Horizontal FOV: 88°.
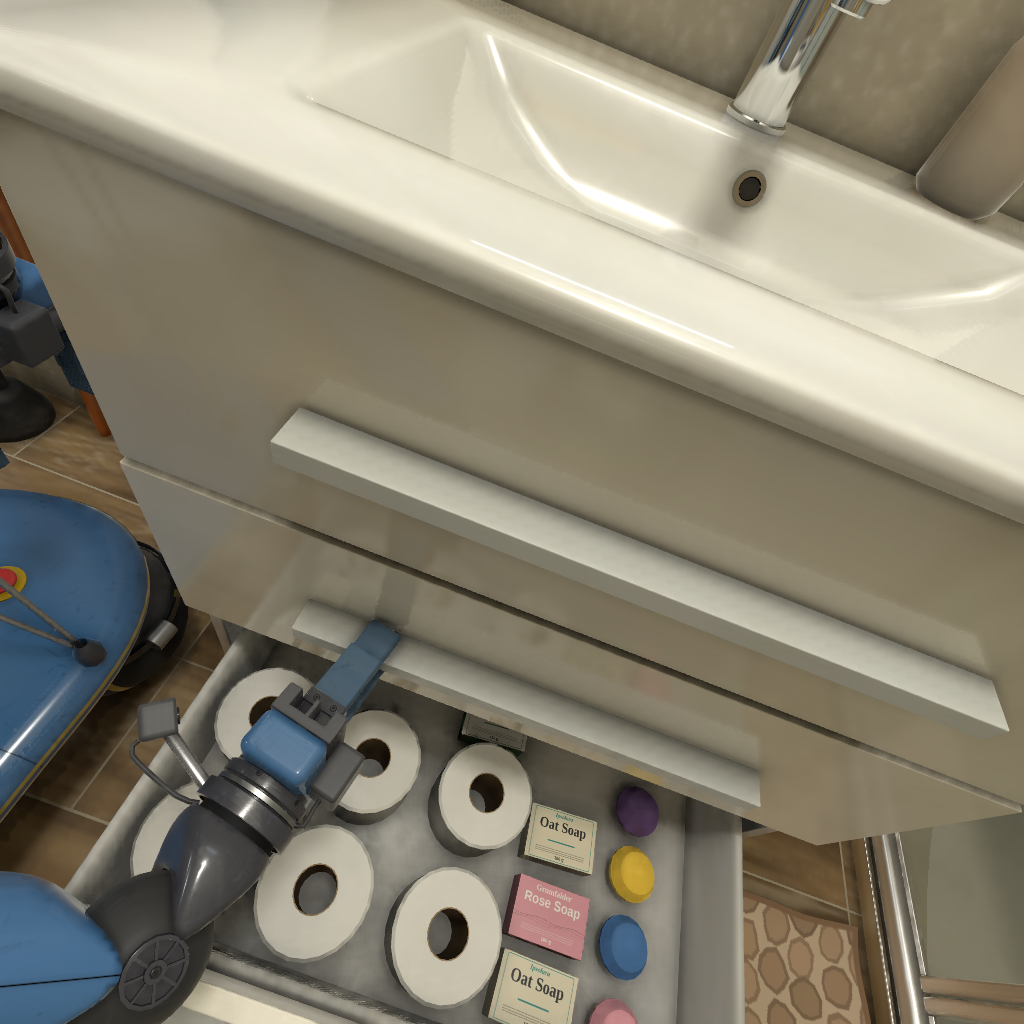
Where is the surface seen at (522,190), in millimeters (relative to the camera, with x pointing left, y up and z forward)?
(-5, 143, 236)

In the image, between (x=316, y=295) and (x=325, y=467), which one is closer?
(x=316, y=295)

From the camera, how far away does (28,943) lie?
25.0 centimetres

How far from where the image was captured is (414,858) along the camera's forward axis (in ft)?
2.072

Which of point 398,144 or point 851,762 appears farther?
point 851,762

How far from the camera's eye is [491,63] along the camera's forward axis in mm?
410

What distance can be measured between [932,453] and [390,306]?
0.731ft

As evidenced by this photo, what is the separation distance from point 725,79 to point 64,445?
4.070ft

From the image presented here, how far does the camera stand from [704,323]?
20.5 cm

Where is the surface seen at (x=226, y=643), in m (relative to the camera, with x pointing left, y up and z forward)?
(0.357, -0.164, 0.663)

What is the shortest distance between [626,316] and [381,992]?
2.300 ft

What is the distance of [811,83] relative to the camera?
0.464 m

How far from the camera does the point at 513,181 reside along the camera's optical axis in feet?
1.361

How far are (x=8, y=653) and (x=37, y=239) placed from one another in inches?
21.29

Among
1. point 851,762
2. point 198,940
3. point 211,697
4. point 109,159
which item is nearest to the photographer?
point 109,159

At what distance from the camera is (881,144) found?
48.1 centimetres

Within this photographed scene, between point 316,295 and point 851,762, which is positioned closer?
point 316,295

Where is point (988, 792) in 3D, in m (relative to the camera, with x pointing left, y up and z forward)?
(-0.359, -0.211, 0.399)

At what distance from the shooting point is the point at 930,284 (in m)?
0.437

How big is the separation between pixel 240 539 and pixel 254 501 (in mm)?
56

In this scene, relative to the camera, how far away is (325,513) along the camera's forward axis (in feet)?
1.181

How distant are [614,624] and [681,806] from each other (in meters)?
0.539

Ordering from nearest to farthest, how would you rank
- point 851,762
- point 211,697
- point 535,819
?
1. point 851,762
2. point 211,697
3. point 535,819
